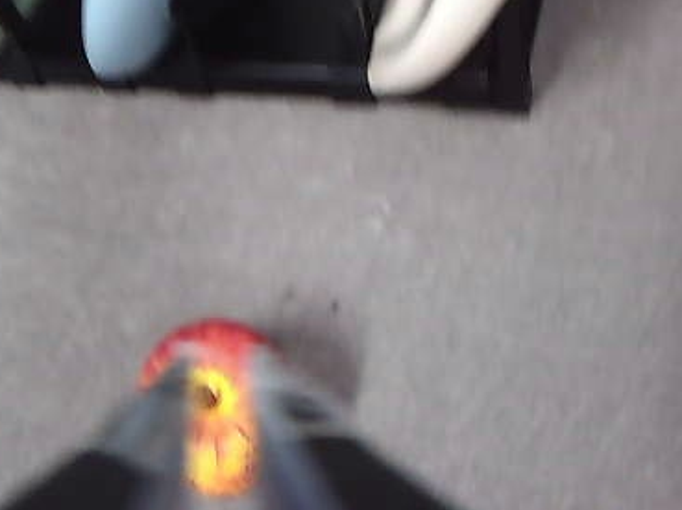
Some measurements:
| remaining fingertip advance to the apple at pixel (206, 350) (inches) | 7 |
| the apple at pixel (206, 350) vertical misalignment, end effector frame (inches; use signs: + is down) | 4 |
